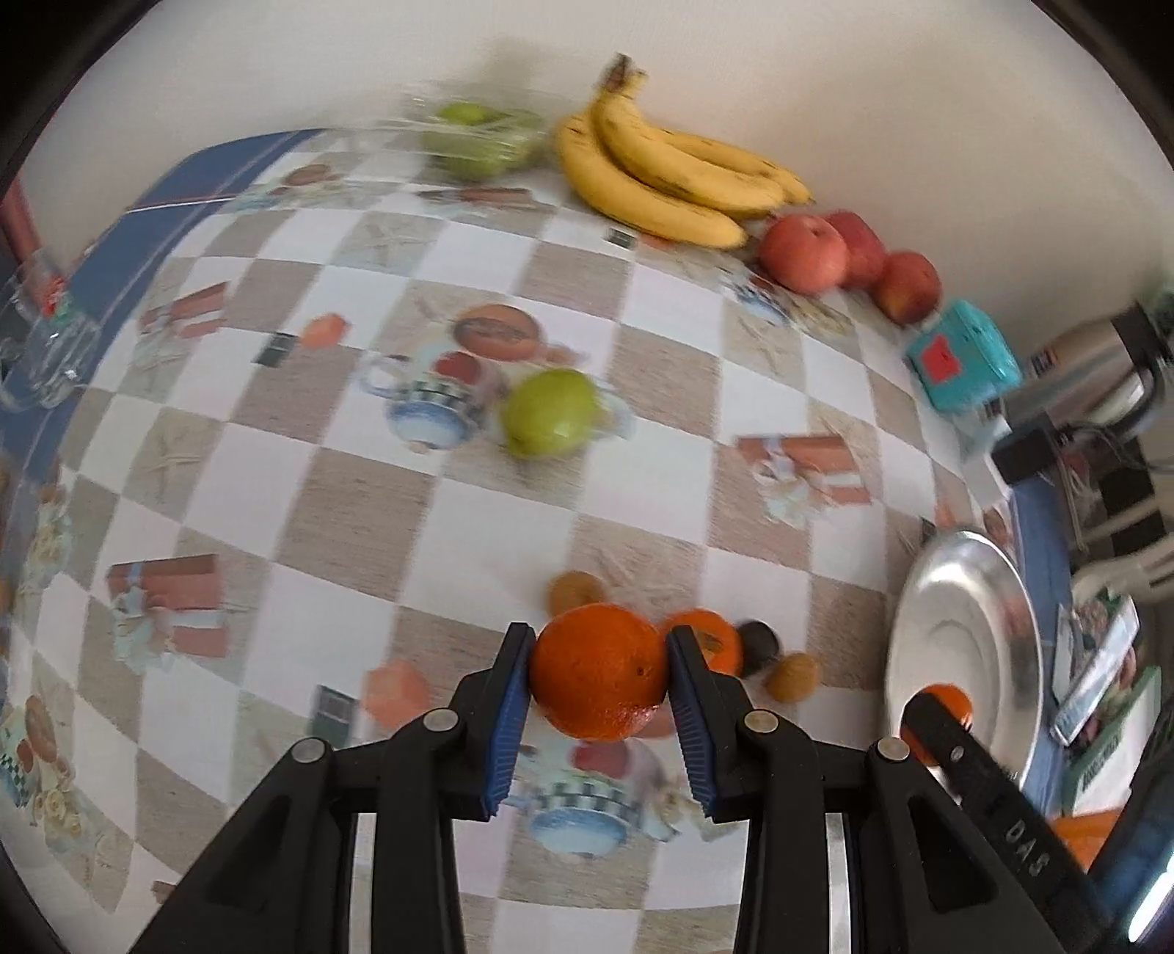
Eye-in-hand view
Depth reading at the small orange located at column 952, row 697? I need it in inches. Answer: The small orange located at column 952, row 697 sits about 5.4 in away.
Depth reading at the green fruit located at column 552, row 412? I need it in inches. Answer: The green fruit located at column 552, row 412 sits about 7.4 in away.
Measure the width of the green fruit located at column 552, row 412 from the image. I need it in inches. Answer: About 1.7 in, judging by the image.
